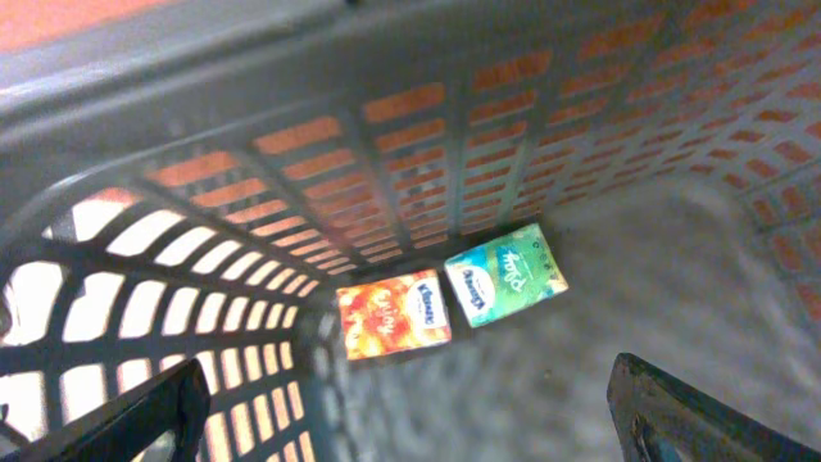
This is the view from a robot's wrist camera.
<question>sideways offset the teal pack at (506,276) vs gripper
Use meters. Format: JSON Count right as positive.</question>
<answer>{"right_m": 0.067}</answer>
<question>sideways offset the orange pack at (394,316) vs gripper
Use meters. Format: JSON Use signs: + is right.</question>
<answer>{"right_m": -0.012}</answer>
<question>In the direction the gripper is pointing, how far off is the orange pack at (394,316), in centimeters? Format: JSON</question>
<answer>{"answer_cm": 17.0}</answer>
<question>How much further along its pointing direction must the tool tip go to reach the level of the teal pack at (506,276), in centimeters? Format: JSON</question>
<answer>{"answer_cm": 18.0}</answer>
